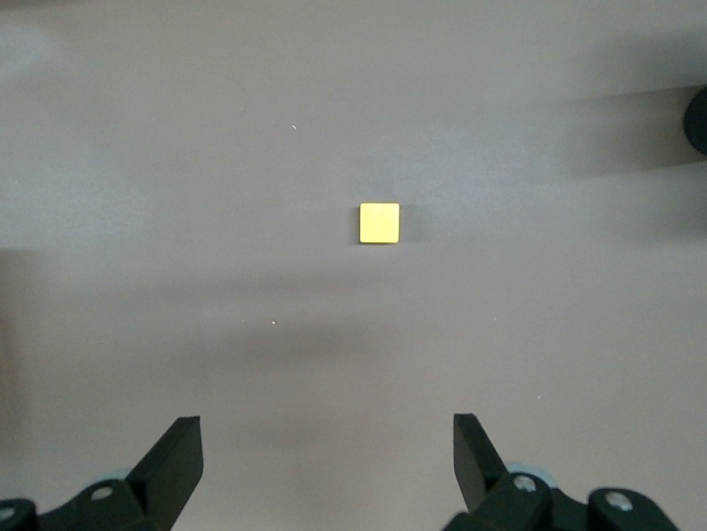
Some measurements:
The axial distance from the jaws to the yellow block is 39.0 cm.
Lining my fingers up with the yellow block takes a sideways move of 4.4 cm right.
To point straight at the yellow block, the robot's hand shifts in its camera picture up.
